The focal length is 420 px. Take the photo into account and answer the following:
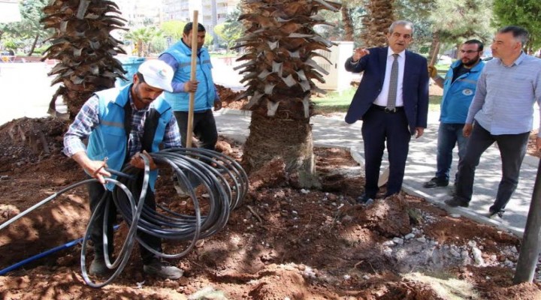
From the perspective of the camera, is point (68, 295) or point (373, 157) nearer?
point (68, 295)

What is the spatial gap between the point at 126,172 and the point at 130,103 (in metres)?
0.51

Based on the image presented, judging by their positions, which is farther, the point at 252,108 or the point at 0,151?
the point at 0,151

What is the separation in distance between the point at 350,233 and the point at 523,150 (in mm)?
1924

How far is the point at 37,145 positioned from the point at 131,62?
3703mm

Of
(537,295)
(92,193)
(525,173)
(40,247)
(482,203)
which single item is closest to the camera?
(537,295)

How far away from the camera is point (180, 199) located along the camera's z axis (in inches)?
179

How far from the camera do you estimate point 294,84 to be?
178 inches

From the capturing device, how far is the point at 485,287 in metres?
3.03

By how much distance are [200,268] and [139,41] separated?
145 ft

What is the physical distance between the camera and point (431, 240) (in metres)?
3.80

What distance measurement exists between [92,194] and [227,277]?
1.24m

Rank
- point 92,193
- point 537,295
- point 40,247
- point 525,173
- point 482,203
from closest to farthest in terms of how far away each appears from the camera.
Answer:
1. point 537,295
2. point 92,193
3. point 40,247
4. point 482,203
5. point 525,173

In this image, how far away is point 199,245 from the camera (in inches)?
141

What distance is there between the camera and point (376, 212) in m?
3.84

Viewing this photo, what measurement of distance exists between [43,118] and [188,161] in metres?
5.56

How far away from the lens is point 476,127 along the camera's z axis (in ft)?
14.1

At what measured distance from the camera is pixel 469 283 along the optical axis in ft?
10.3

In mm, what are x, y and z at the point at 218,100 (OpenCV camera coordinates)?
(-660, -632, 5320)

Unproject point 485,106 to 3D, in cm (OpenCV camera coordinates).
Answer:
(213, -44, 417)

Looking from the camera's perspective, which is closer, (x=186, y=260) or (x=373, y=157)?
(x=186, y=260)

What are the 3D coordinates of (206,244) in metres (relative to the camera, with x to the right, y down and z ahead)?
(-0.55, 0.81, 3.60)

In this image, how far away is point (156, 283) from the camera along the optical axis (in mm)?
3238
